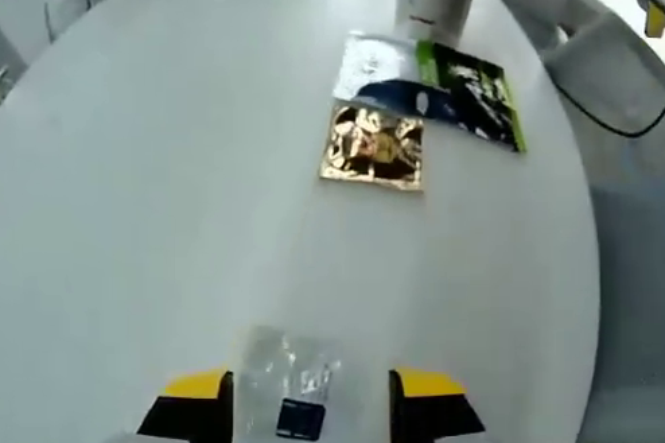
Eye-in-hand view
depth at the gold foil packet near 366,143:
17.2 cm
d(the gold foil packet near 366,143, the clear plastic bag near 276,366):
14.3 cm
